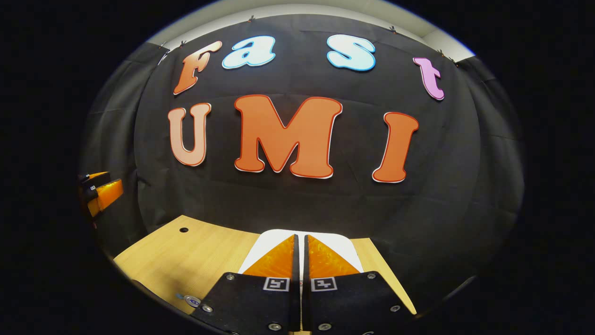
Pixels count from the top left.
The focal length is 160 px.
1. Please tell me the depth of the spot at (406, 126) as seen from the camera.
0.419 m or so.
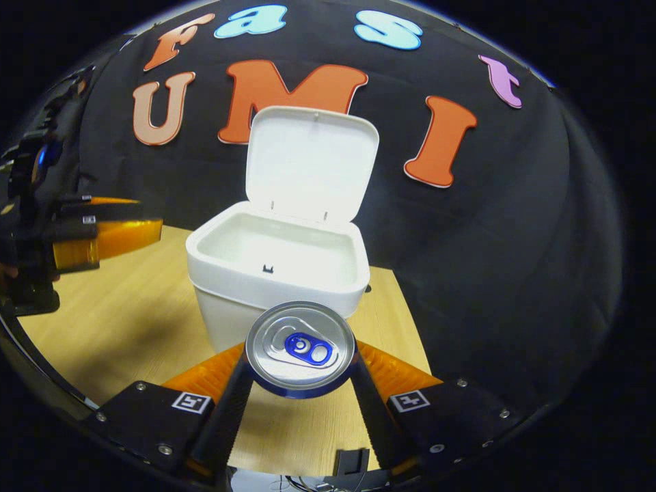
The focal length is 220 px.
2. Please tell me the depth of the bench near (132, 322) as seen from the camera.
0.284 m or so.
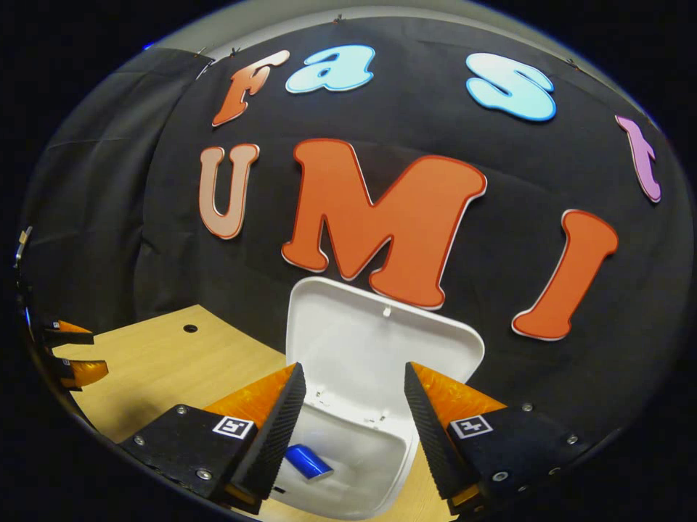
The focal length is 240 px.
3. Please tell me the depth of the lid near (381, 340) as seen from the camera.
0.203 m or so.
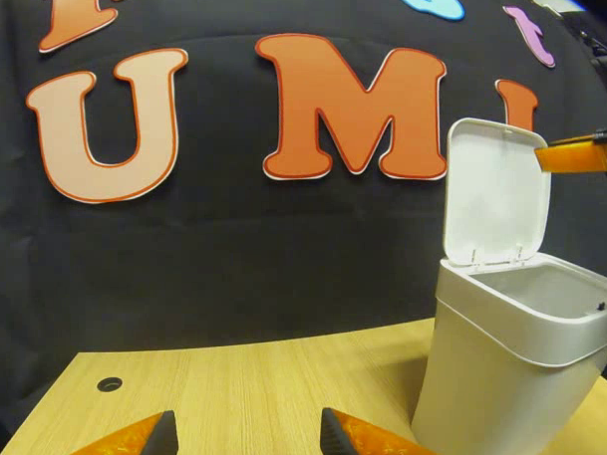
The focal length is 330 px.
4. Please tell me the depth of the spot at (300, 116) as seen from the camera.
0.504 m or so.
